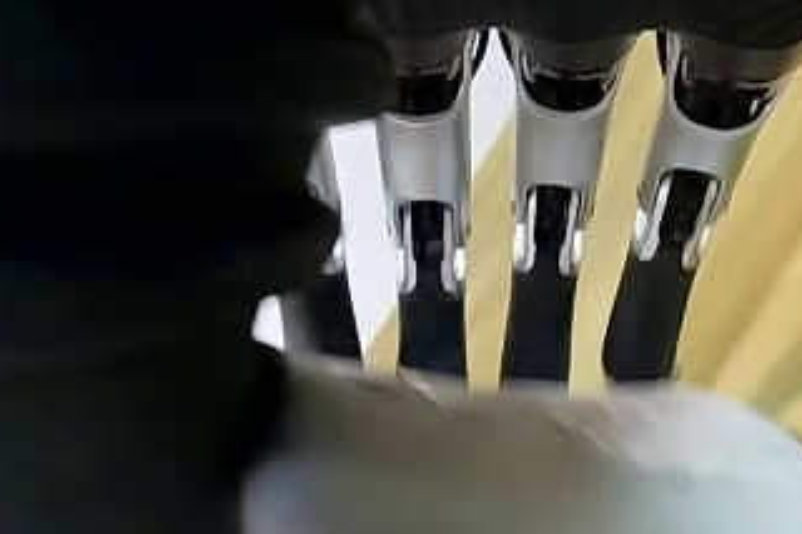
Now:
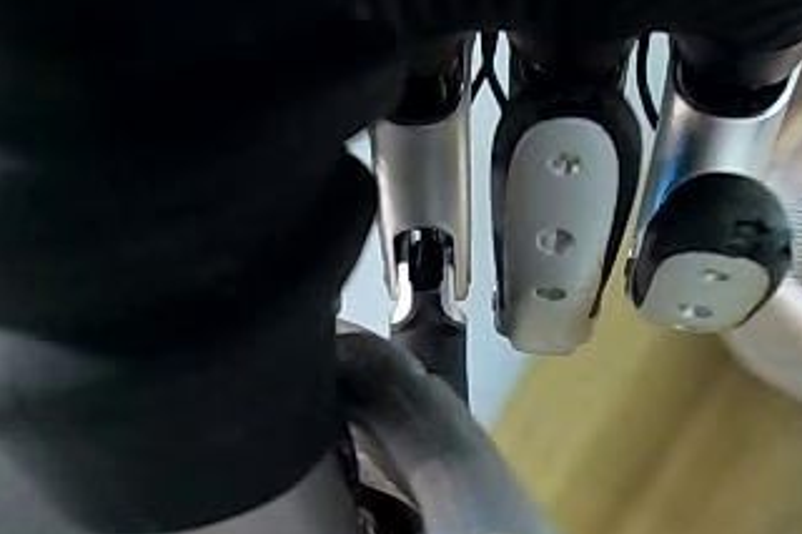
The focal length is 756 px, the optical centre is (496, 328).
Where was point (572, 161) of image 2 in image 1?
moved
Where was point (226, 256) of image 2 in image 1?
on the gripper
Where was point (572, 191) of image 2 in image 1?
moved
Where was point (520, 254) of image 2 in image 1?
moved
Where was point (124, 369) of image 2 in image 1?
on the gripper
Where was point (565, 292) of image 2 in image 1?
moved
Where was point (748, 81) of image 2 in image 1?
on the gripper
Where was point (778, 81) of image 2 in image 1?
on the gripper
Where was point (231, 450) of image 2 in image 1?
on the gripper
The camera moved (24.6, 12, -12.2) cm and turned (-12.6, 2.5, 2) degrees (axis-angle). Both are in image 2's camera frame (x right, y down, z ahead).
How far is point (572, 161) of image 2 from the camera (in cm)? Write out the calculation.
Match in image 1: it moved, so can't triangulate
Depth by eye ≈ 9.9 cm
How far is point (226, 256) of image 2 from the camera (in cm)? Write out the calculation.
Match in image 1: it moves with the camera, so can't triangulate
Depth by eye ≈ 5.4 cm
